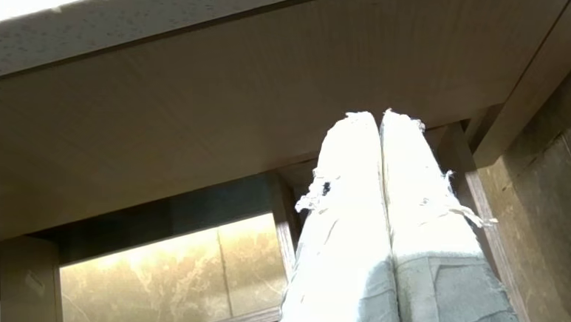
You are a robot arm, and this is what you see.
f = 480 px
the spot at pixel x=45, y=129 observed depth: 35.8 centimetres
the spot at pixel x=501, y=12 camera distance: 33.2 centimetres
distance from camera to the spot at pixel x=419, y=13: 31.2 centimetres
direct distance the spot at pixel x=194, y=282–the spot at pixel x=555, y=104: 75.1 centimetres
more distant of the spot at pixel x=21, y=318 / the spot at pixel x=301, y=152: the spot at pixel x=21, y=318
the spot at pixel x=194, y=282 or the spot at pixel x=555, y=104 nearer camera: the spot at pixel x=555, y=104
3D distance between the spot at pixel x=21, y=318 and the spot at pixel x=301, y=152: 46.7 centimetres
